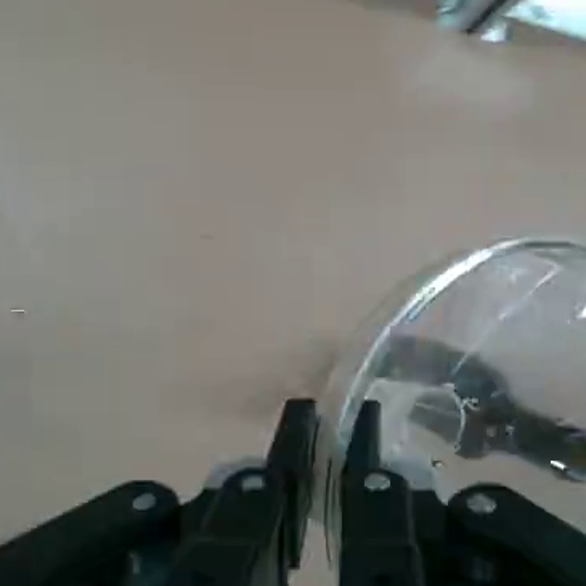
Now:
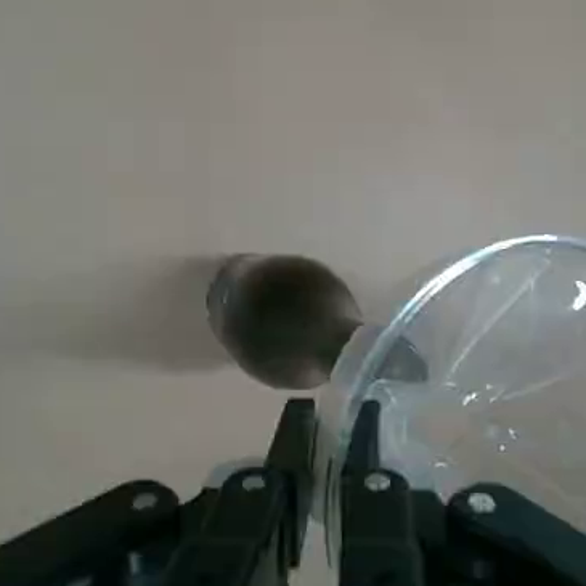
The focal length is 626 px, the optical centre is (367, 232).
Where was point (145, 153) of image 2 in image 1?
[324, 254]
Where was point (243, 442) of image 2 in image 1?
hidden
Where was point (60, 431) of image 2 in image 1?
hidden
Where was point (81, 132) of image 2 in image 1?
[276, 238]
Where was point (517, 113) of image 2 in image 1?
out of view
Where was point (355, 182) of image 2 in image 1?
hidden
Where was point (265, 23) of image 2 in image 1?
[419, 146]
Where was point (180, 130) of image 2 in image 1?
[351, 236]
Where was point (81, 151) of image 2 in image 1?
[275, 253]
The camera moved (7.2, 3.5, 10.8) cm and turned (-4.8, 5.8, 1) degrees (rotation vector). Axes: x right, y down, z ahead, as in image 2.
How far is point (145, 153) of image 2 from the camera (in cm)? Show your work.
Same point in image 1: (324, 254)
Lens distortion: small
Corrected for the turn = (324, 254) rotated by (4.8, -5.8, -1) degrees = (260, 203)
Shift in x = 260 - 145 = 115 px
Pixels from centre = 260 - 367 = -107 px
Depth = (focal length * move right - pixels from centre * move ahead) / shift = (626 * 7.2 - (-107) * 10.8) / 115 = (4507.2 - (-1155.6)) / 115 = 5662.8 / 115 = 49.2 cm
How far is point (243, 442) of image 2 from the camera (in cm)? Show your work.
Same point in image 1: hidden, so can't triangulate
Depth by eye ~ 50.6 cm
